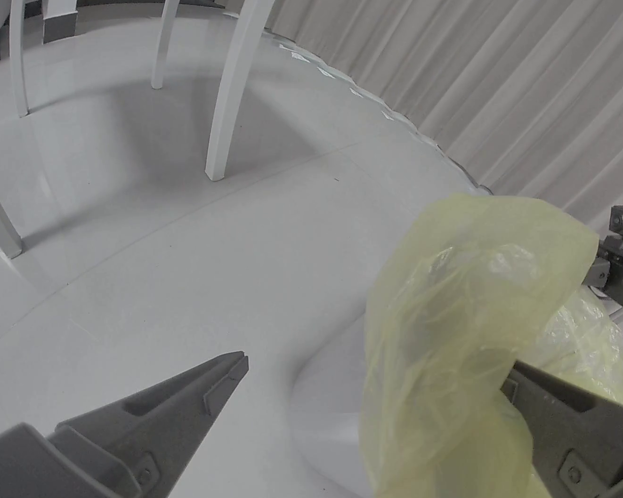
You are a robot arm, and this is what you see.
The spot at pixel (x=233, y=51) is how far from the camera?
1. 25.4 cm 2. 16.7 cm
1.
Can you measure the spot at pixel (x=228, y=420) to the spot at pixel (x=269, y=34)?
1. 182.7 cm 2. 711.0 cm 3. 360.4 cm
1.
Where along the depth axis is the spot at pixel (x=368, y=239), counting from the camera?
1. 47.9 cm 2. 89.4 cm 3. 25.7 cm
1.
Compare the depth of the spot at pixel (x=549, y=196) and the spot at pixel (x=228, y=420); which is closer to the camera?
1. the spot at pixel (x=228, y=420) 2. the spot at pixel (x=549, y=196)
1.
